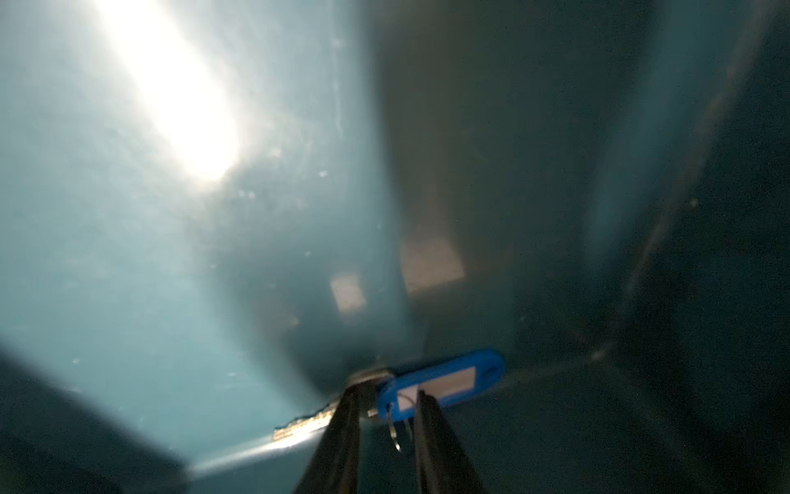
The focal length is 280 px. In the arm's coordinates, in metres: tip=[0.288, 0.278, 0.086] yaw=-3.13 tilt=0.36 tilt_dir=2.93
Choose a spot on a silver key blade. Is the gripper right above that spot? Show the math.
Silver key blade: at (301, 423)
Going straight down, the gripper lands at: (388, 407)
Offset right in the image ≈ -0.030 m
Offset up in the image ≈ -0.012 m
Image right, in the arm's axes = (cos(yaw), sin(yaw)) = (cos(-3.13), sin(-3.13)) = (-1.000, -0.012)
Image up, in the arm's axes = (-sin(yaw), cos(yaw)) = (0.012, -1.000)
Move = offset right × image right + offset up × image up = -0.030 × (-1.000, -0.012) + (-0.012) × (0.012, -1.000) = (0.030, 0.012) m
New position = tip + move = (0.288, 0.278) + (0.030, 0.012) = (0.318, 0.290) m
Distance to move = √(0.030² + 0.012²) = 0.032 m
Lined up (within 0.02 m)? 0.032 ≥ 0.02, so no
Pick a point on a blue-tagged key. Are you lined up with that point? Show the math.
Blue-tagged key: at (449, 379)
Going straight down, the gripper lands at: (388, 407)
Offset right in the image ≈ 0.022 m
Offset up in the image ≈ 0.006 m
Image right, in the arm's axes = (cos(yaw), sin(yaw)) = (cos(-3.13), sin(-3.13)) = (-1.000, -0.012)
Image up, in the arm's axes = (-sin(yaw), cos(yaw)) = (0.012, -1.000)
Move = offset right × image right + offset up × image up = 0.022 × (-1.000, -0.012) + 0.006 × (0.012, -1.000) = (-0.022, -0.006) m
New position = tip + move = (0.288, 0.278) + (-0.022, -0.006) = (0.266, 0.272) m
Distance to move = √((-0.022)² + (-0.006)²) = 0.023 m
Lined up (within 0.02 m)? 0.023 ≥ 0.02, so no
